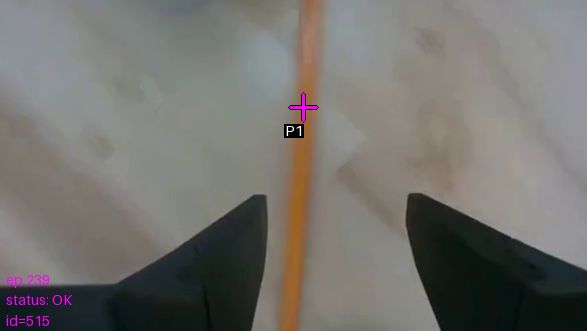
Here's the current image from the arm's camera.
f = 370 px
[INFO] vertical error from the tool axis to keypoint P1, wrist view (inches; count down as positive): -0.6
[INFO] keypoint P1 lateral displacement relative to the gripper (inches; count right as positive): -0.4
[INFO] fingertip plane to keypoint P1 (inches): 2.0
